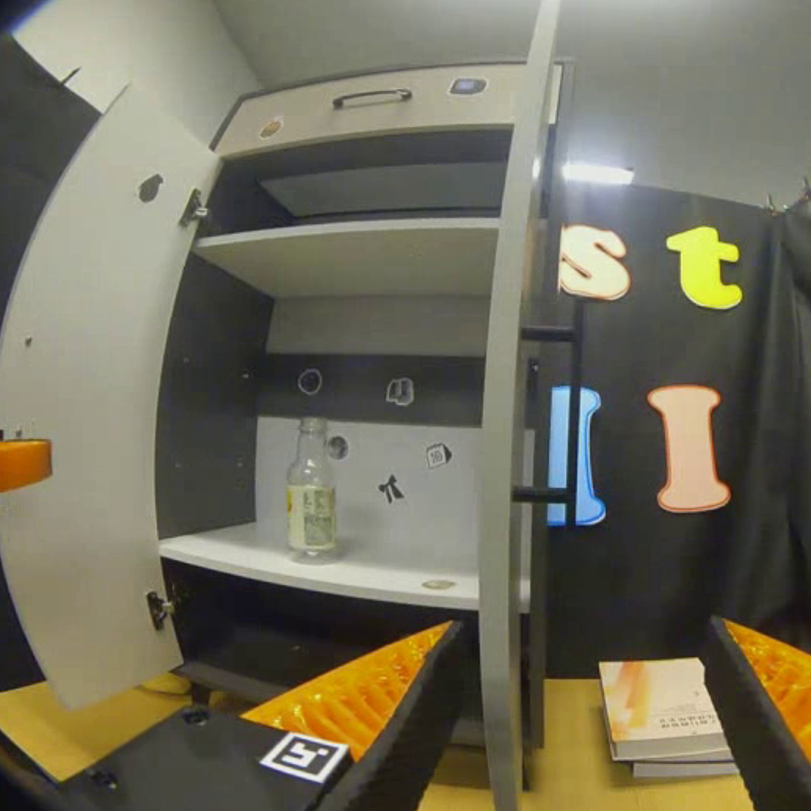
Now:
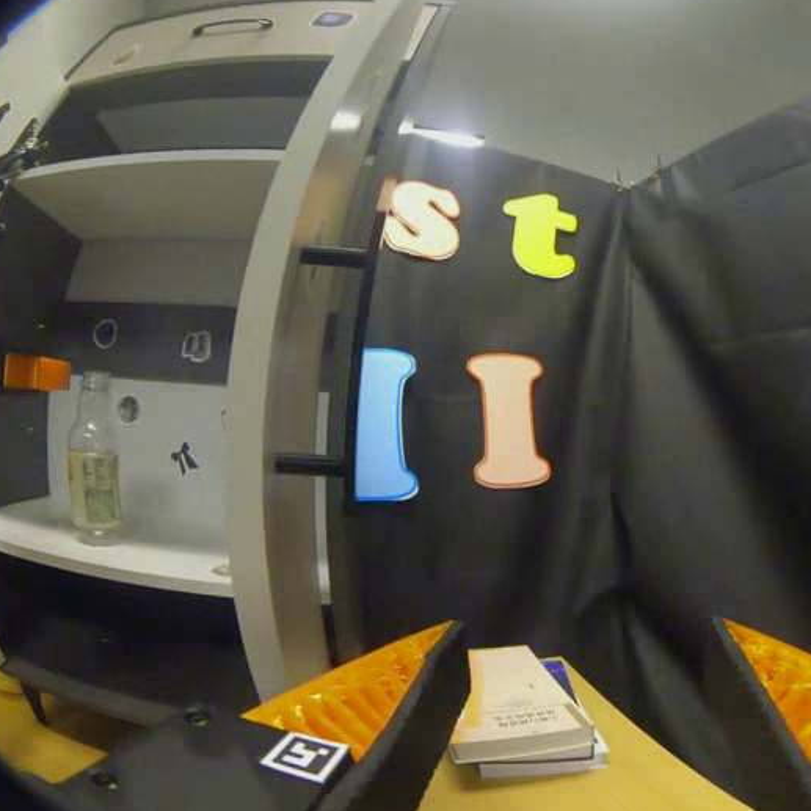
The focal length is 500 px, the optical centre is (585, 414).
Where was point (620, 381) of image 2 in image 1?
[795, 405]
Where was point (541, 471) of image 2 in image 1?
[721, 495]
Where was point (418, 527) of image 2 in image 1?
[604, 549]
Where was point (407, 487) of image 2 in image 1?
[595, 512]
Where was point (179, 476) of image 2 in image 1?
[387, 504]
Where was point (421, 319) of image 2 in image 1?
[602, 356]
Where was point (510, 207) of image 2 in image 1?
[673, 243]
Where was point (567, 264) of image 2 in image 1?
[734, 293]
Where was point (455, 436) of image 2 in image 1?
[641, 465]
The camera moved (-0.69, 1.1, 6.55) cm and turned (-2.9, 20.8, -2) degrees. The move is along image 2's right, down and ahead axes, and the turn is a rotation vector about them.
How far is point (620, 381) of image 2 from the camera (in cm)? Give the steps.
Same point in image 1: (795, 405)
Lens distortion: too large to triangulate
Depth by eye ≈ 110.5 cm
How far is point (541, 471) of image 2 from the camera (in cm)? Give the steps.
Same point in image 1: (721, 495)
Lens distortion: too large to triangulate
Depth by eye ≈ 99.5 cm
